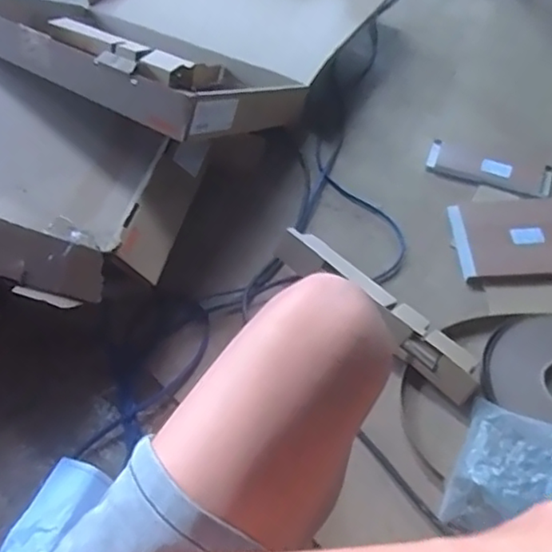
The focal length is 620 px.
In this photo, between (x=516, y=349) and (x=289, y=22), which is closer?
(x=516, y=349)

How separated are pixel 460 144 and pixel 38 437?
2.918ft

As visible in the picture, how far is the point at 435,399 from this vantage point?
35.42 inches

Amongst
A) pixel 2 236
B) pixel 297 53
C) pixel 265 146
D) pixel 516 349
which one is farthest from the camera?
pixel 297 53

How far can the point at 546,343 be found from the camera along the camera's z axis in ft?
3.051

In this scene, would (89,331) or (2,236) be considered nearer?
(2,236)

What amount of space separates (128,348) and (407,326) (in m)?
0.423

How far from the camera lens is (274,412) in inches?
14.56

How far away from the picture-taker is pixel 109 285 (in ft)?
3.166

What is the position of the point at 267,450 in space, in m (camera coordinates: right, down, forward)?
(-0.005, 0.101, 0.368)

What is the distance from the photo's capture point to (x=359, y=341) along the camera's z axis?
15.26 inches

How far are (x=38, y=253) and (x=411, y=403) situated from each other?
56.4cm

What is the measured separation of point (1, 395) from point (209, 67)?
2.376 feet

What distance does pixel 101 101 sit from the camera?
0.978 metres

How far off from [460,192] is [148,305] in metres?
0.579

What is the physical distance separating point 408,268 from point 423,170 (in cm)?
22.1

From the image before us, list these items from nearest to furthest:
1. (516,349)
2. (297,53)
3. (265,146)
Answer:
(516,349) → (265,146) → (297,53)

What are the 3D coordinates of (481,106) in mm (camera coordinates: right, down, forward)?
(412, -341, 1250)

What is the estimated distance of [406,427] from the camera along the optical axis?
0.892 metres

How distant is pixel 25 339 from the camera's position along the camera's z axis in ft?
3.172

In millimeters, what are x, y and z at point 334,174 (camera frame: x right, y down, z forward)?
(108, -188, 1147)

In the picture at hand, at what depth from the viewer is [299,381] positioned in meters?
0.373

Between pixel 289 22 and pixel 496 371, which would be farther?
pixel 289 22
